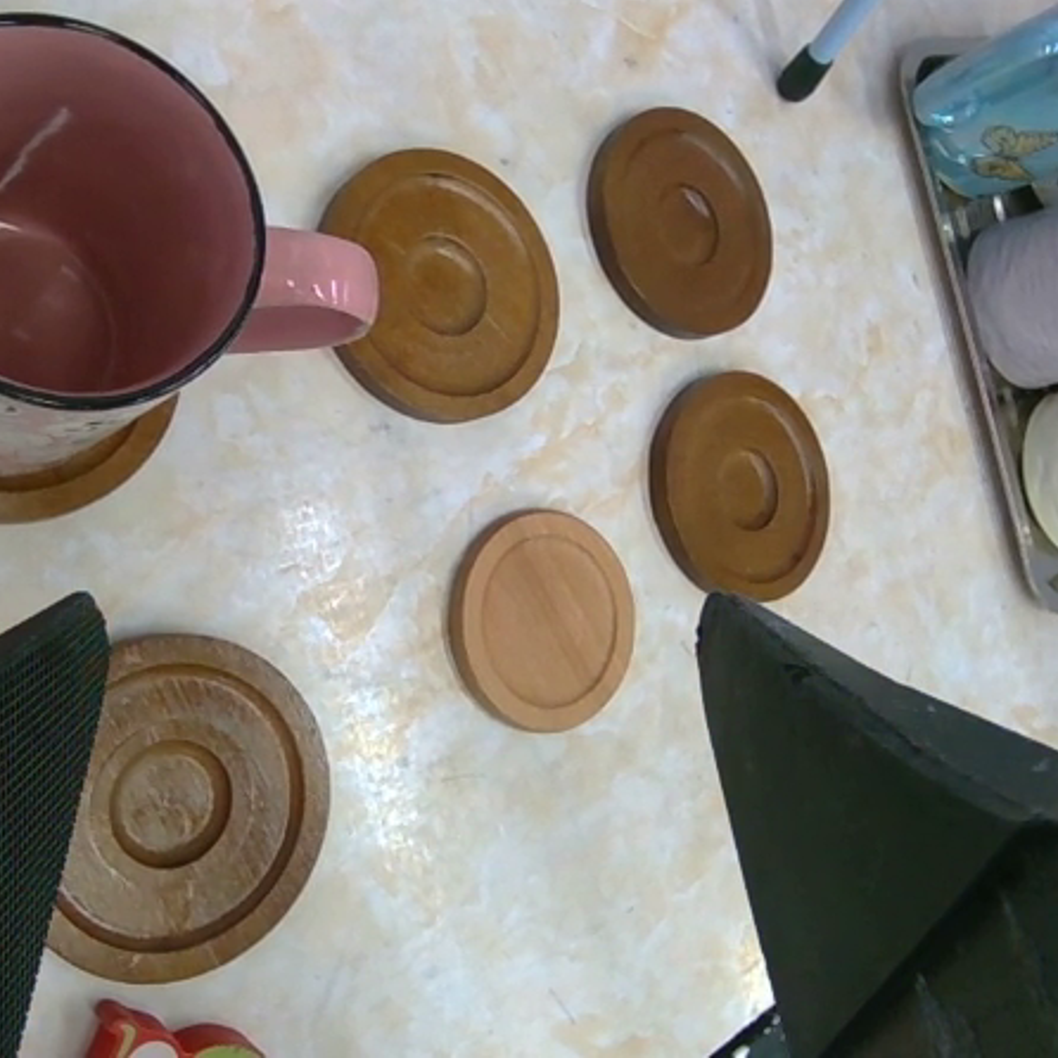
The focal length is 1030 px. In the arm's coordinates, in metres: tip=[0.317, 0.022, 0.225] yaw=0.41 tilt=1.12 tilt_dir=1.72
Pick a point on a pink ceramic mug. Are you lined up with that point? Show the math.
Pink ceramic mug: pixel (67, 262)
Where the gripper would land if it went straight down: (100, 652)
Offset right in the picture ≈ -0.021 m
Offset up in the picture ≈ 0.122 m
Picture right, in the arm's axes = (cos(yaw), sin(yaw)) = (cos(0.41), sin(0.41)) = (0.917, 0.399)
Picture up, in the arm's axes = (-sin(yaw), cos(yaw)) = (-0.399, 0.917)
Move = offset right · picture right + offset up · picture up = -0.021 · (0.917, 0.399) + 0.122 · (-0.399, 0.917) = (-0.068, 0.103) m
Goal = tip + move = (0.317, 0.022) + (-0.068, 0.103) = (0.249, 0.125) m
Distance to move = √((-0.068)² + 0.103²) = 0.123 m
Lined up (within 0.02 m)? 0.123 ≥ 0.02, so no
